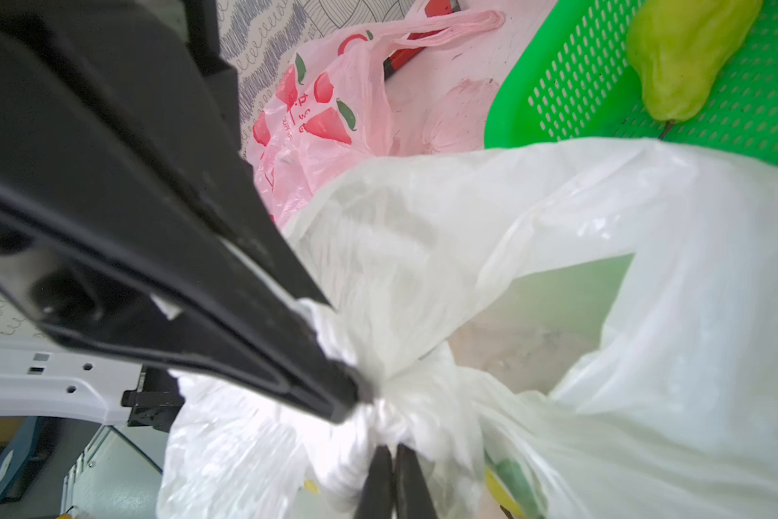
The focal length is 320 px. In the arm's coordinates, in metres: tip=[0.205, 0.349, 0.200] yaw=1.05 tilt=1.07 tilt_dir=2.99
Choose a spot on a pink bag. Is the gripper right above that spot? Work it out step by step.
Pink bag: pixel (322, 125)
Going straight down, the gripper lands at: (526, 464)
Offset right in the image: about -0.125 m
Offset up in the image: about 0.289 m
Image right, in the arm's axes = (cos(yaw), sin(yaw)) = (cos(1.05), sin(1.05)) = (0.498, 0.867)
Image up, in the arm's axes = (-sin(yaw), cos(yaw)) = (-0.867, 0.498)
Move = offset right * image right + offset up * image up = -0.125 * (0.498, 0.867) + 0.289 * (-0.867, 0.498) = (-0.313, 0.036) m
New position = tip + move = (0.205, 0.349) + (-0.313, 0.036) = (-0.108, 0.385) m
Distance to move = sqrt((-0.313)^2 + 0.036^2) = 0.315 m
Lined up (within 0.02 m)? 0.315 >= 0.02, so no
